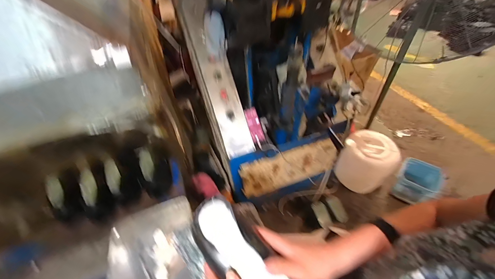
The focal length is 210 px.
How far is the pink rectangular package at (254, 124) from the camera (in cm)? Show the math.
Edges: (246, 108), (260, 147)
Physical size: about 19.2 cm
Size in the image = sqrt((260 - 246)^2 + (147 - 108)^2) = 41 px
Distance = focal length * physical size / size in the image = 210 * 19.2 / 41 = 98.3 cm
